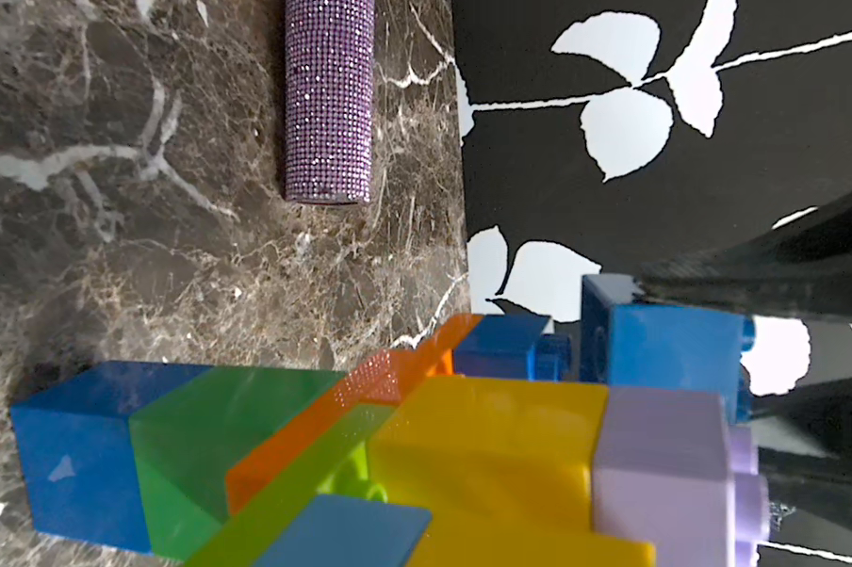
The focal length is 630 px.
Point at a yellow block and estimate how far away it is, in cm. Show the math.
Location: (483, 446)
Endpoints: (380, 431), (591, 459)
Size in pixels = sqrt((591 - 380)^2 + (459 - 431)^2) = 213 px
Actual size: about 3.5 cm
Depth = focal length * actual size / size in pixels = 630 * 3.5 / 213 = 10.4 cm
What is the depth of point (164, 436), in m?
0.14
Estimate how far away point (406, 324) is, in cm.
42.1
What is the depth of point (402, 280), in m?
0.42
